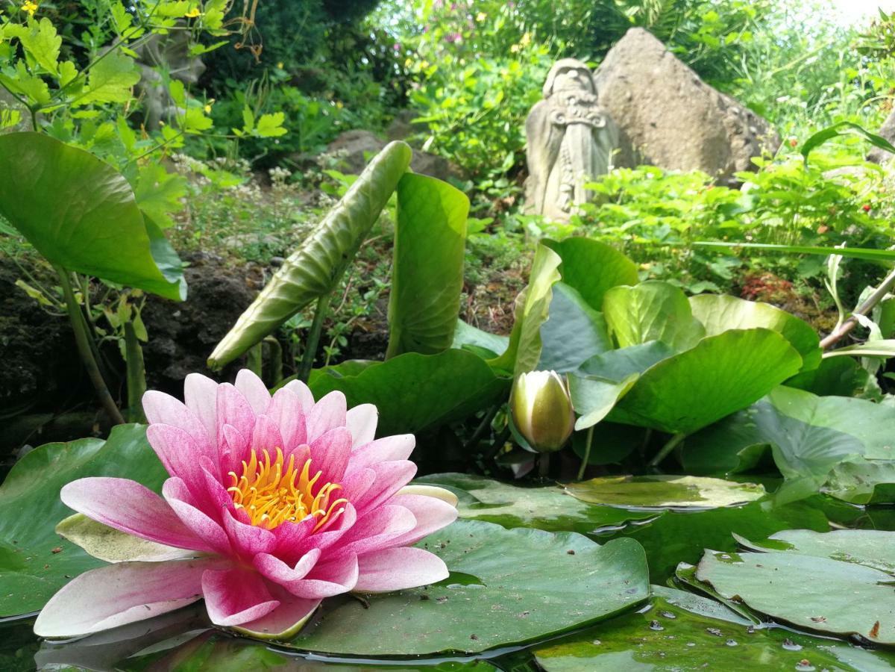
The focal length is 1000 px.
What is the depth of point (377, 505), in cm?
35.5
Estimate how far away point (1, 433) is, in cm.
57.5
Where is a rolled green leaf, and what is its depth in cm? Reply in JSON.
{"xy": [318, 256], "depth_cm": 51.6}
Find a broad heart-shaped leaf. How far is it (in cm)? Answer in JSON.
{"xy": [488, 596], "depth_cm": 35.3}
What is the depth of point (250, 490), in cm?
34.5
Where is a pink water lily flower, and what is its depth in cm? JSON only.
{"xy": [256, 514], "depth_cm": 33.8}
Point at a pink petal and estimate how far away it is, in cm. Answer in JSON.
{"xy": [121, 596], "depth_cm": 33.1}
